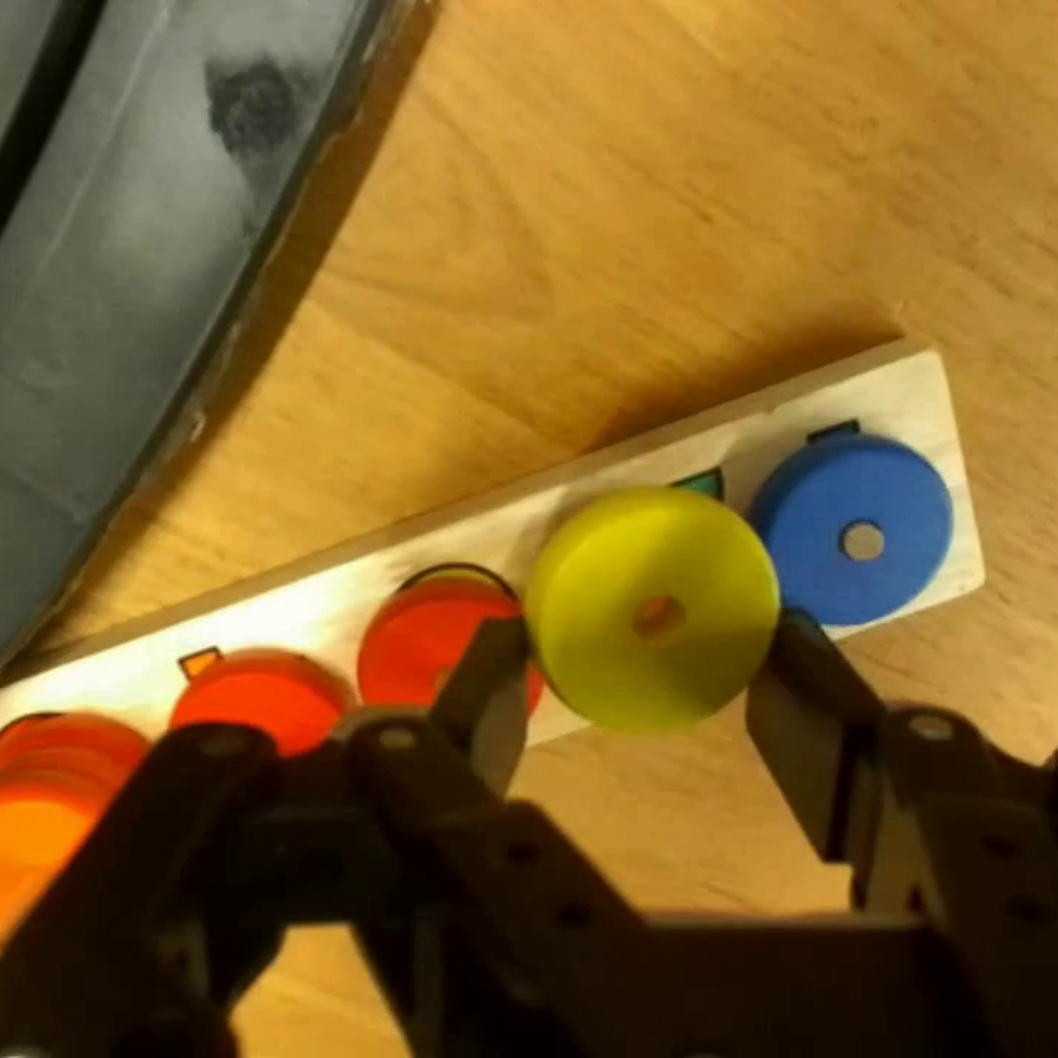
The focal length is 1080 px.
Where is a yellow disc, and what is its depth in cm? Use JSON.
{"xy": [616, 603], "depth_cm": 15.1}
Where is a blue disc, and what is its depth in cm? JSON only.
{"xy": [829, 516], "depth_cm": 20.0}
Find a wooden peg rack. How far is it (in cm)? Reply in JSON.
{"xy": [321, 619], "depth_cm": 21.7}
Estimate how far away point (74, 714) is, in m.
0.220
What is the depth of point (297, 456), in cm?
21.6
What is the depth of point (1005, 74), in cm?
19.5
